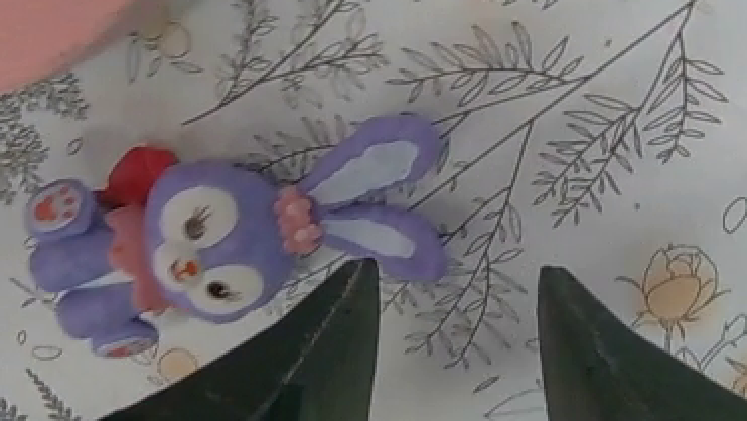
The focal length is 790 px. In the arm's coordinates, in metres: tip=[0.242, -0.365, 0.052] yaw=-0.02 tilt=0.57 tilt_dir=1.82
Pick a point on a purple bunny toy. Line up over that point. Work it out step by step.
Purple bunny toy: at (204, 238)
Spot straight below the gripper: (482, 219)
Offset right in the image ~ -0.054 m
Offset up in the image ~ 0.002 m
Image right, in the arm's axes = (cos(yaw), sin(yaw)) = (cos(-0.02), sin(-0.02)) = (1.000, -0.020)
Image up, in the arm's axes = (-sin(yaw), cos(yaw)) = (0.020, 1.000)
Move = offset right * image right + offset up * image up = -0.054 * (1.000, -0.020) + 0.002 * (0.020, 1.000) = (-0.054, 0.003) m
Target = tip + move = (0.242, -0.365) + (-0.054, 0.003) = (0.188, -0.362) m
Length of the move = sqrt((-0.054)**2 + 0.003**2) = 0.054 m
Lined up already (within 0.02 m)? 0.054 >= 0.02, so no
